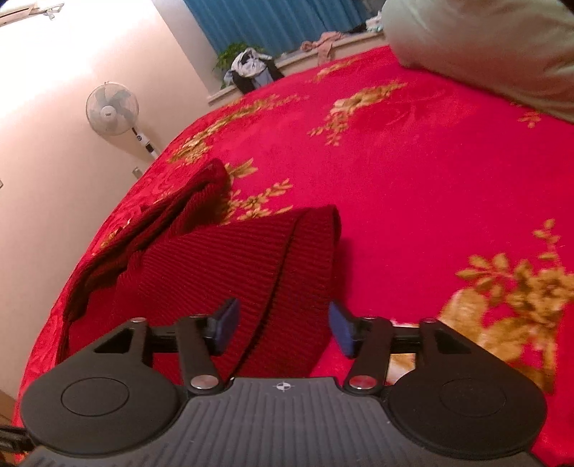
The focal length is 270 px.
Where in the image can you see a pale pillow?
(484, 47)

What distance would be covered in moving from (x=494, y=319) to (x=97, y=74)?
2.500 m

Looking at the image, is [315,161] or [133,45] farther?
[133,45]

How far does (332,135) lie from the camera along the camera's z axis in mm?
473

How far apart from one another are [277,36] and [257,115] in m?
1.762

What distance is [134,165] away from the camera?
1.935m

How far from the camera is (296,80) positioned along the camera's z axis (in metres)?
1.049

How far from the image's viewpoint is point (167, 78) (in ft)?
5.258

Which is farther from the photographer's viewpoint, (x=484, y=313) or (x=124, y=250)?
(x=124, y=250)

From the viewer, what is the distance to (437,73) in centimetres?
53.3

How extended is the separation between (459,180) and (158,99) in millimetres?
2110

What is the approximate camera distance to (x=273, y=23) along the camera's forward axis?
5.893ft

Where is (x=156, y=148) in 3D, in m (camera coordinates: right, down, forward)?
(-1.046, -0.758, 1.933)

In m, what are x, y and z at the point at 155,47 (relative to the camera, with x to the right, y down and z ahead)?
(-0.946, -1.414, 1.424)

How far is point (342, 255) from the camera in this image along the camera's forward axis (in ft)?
0.847

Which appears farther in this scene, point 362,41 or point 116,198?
point 116,198

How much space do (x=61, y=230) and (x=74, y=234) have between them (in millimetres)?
105

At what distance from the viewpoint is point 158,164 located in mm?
1015
